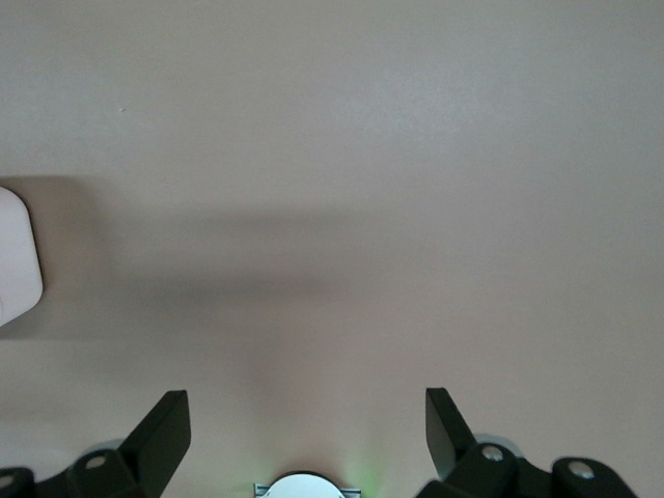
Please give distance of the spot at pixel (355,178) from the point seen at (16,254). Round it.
Straight-line distance, the spot at pixel (355,178) to the point seen at (16,254): 48 centimeters.

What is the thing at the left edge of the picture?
A white object with rounded corners

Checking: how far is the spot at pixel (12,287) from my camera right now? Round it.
Relative to the camera, the spot at pixel (12,287) sits at a depth of 55 centimeters.

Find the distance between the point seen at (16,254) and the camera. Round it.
In camera coordinates, the point seen at (16,254) has a depth of 55 centimeters.

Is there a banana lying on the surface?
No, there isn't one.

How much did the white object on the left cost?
I can't tell from the photo.

